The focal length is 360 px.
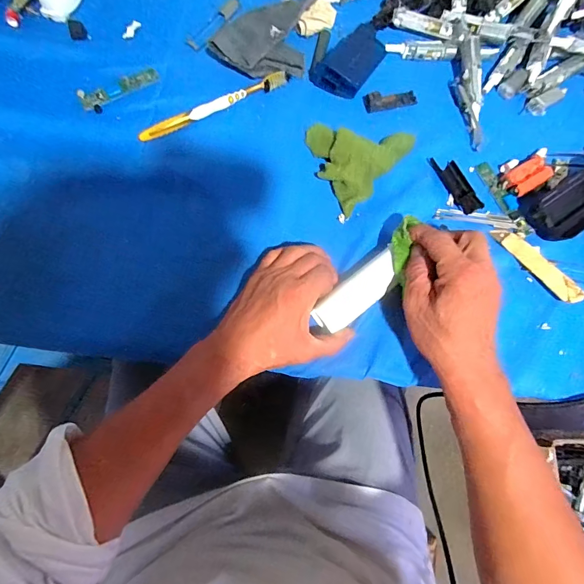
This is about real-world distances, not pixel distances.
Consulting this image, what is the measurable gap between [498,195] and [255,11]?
1.189 feet

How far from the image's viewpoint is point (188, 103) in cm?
43.2

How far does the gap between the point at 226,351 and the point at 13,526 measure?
18.7 cm

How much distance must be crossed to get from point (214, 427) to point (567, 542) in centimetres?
38.6

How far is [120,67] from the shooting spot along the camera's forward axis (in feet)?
1.397

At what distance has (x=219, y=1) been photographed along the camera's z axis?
454 millimetres

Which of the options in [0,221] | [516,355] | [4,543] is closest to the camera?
[4,543]

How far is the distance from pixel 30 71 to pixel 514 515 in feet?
2.120

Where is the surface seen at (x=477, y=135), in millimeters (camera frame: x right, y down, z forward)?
(210, -177, 405)

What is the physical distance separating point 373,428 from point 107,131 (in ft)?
1.574

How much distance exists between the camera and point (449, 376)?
0.279 m

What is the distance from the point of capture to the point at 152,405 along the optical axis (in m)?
0.296

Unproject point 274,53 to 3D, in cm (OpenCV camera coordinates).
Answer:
(-2.0, -27.5, 41.3)

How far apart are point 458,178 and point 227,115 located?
271 mm

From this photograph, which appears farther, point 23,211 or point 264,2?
point 264,2

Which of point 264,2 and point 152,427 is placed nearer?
point 152,427

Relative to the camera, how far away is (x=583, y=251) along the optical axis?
1.229 feet

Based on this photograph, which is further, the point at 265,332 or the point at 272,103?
the point at 272,103

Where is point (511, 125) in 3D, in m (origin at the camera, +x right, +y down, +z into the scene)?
(0.256, -0.194, 0.416)

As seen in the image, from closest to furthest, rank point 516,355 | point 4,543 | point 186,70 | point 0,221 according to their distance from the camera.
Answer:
1. point 4,543
2. point 516,355
3. point 0,221
4. point 186,70

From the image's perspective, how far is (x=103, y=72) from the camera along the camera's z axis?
42.3cm

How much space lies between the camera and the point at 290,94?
0.424 m

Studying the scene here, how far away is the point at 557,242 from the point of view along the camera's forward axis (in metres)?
0.374
